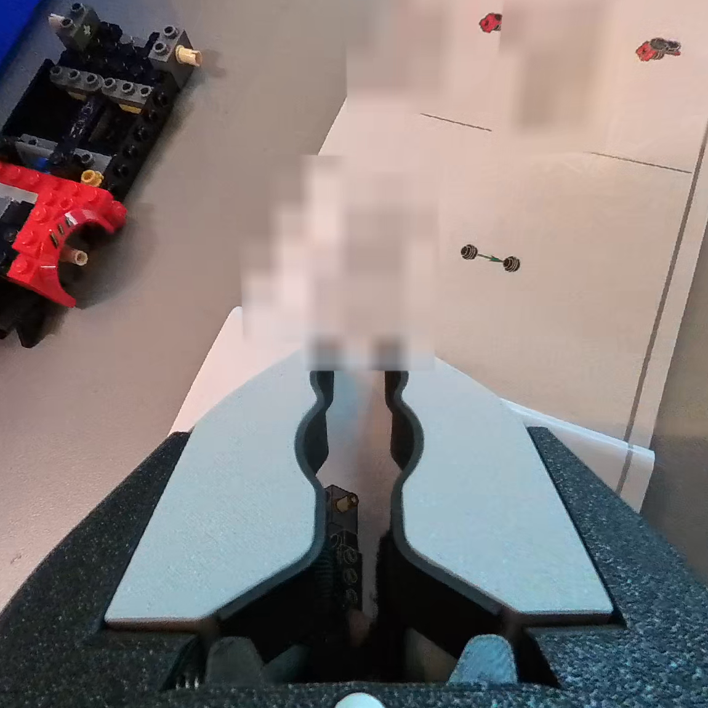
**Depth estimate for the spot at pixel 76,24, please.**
Around 19.8 centimetres.

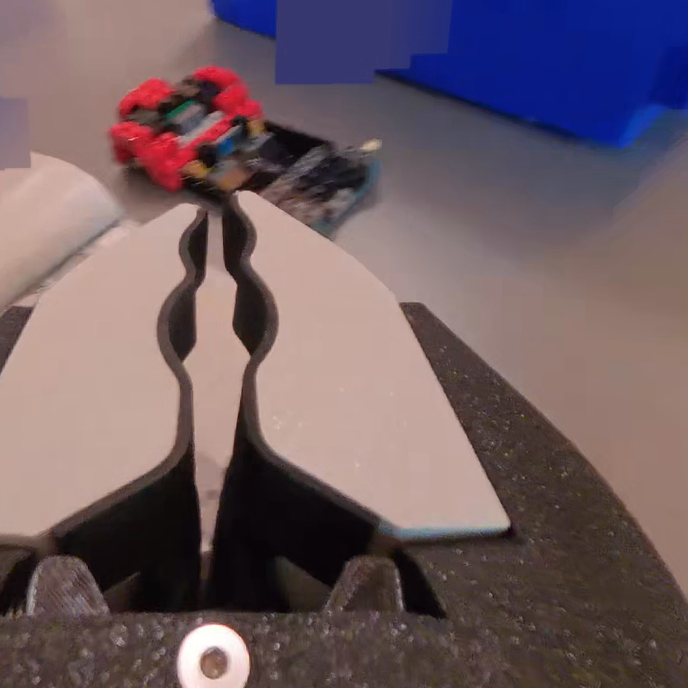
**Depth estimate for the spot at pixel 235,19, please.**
Around 34.8 centimetres.

